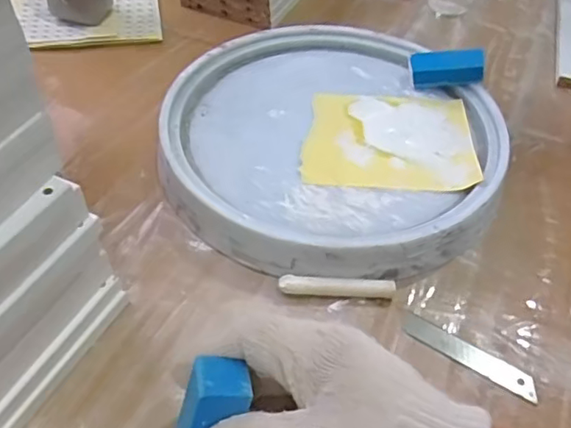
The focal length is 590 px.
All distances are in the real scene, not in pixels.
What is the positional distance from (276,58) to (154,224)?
230 millimetres

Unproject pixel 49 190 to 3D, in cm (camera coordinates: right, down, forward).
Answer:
(-12.4, -1.3, 31.8)

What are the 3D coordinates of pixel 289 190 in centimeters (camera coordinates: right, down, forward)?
(0.3, -1.8, 46.5)

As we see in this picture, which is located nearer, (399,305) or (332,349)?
(332,349)

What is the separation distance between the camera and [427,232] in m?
0.418

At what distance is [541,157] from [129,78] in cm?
40.9

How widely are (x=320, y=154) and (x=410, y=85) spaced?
14.0 cm

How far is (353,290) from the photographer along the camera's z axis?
0.413 m

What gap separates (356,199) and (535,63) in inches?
13.12

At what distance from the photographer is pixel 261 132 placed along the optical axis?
516 millimetres

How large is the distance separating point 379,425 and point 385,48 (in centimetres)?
45.1

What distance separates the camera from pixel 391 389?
24.8 centimetres

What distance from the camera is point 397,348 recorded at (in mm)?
397

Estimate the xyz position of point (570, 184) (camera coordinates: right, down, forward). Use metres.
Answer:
(0.254, -0.026, 0.510)

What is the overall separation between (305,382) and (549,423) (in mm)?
192

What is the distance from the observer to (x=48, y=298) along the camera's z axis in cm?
34.9

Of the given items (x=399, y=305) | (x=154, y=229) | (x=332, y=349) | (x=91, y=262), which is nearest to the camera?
(x=332, y=349)

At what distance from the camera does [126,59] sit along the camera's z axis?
622 mm

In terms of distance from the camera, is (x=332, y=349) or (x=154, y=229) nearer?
(x=332, y=349)

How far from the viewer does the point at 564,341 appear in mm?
395

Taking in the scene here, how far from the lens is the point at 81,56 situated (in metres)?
0.613

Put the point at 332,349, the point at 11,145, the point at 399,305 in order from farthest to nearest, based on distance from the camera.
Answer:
the point at 399,305 > the point at 11,145 > the point at 332,349

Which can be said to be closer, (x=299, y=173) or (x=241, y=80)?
(x=299, y=173)
